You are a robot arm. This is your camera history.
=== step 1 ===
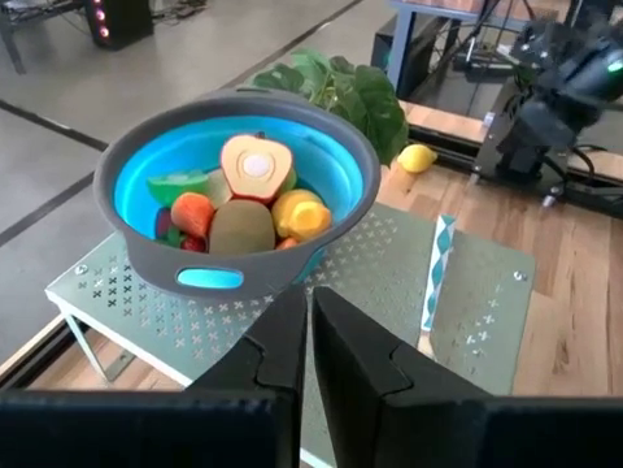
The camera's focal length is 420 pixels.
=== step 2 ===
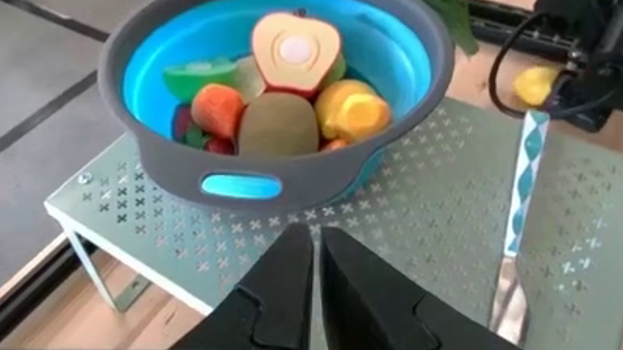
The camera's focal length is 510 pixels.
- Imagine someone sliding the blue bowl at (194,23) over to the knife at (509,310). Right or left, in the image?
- right
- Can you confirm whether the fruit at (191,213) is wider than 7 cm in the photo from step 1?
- nope
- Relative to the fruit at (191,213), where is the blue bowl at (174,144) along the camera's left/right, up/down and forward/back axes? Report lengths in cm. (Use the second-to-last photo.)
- left by 2.4 cm; up by 6.2 cm; forward by 5.3 cm
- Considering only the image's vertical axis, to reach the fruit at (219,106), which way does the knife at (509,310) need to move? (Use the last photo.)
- up
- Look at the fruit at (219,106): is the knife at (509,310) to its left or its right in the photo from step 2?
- right
